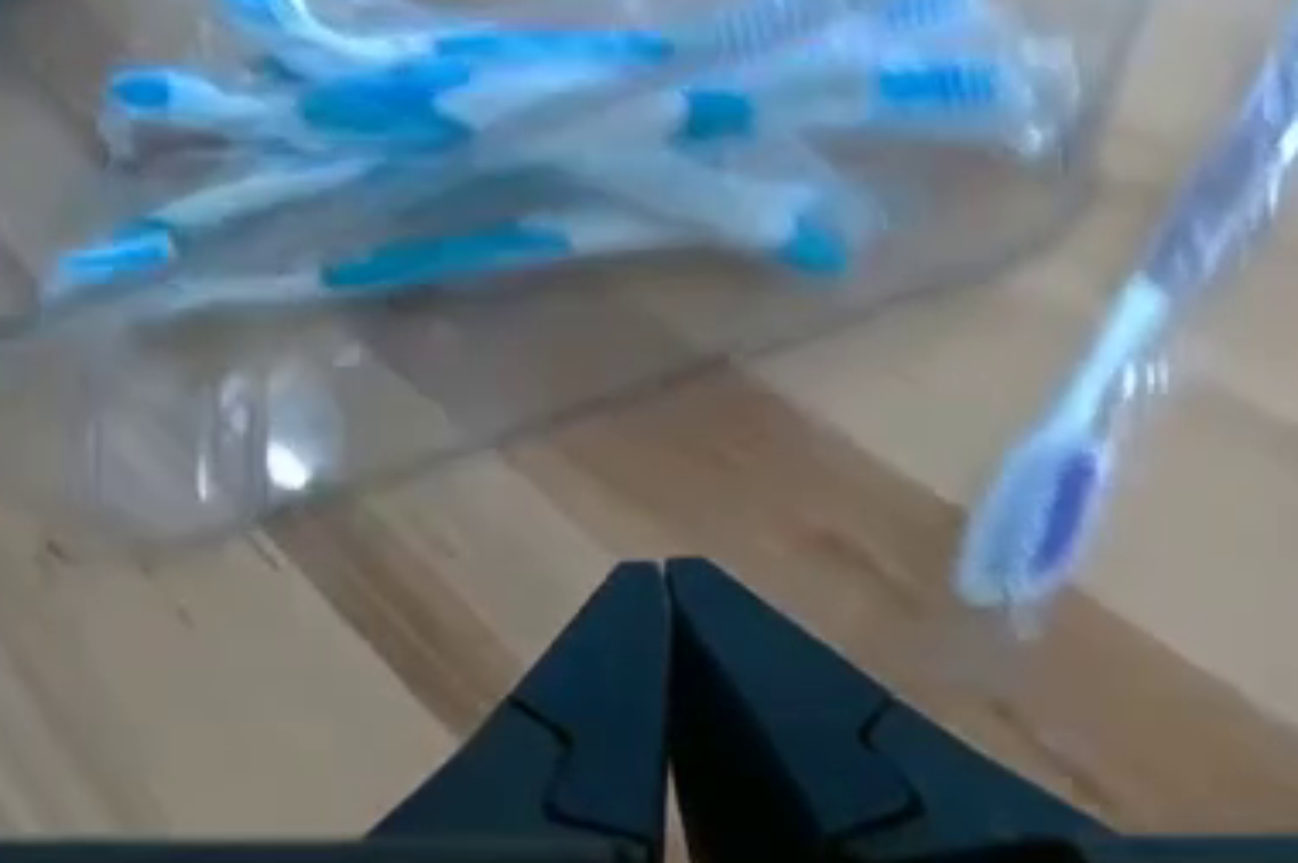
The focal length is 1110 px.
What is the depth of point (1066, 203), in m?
0.210
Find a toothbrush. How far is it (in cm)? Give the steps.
Pixel: (1036, 515)
Endpoints: (1188, 178), (1268, 224)
Size in pixels = √((1268 − 1188)² + (224 − 178)²) = 92 px
Actual size ≈ 1.6 cm
Depth = focal length × actual size ÷ size in pixels = 1110 × 1.6 ÷ 92 = 19.3 cm
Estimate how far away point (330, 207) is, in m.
0.248
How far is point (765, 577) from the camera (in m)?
0.194
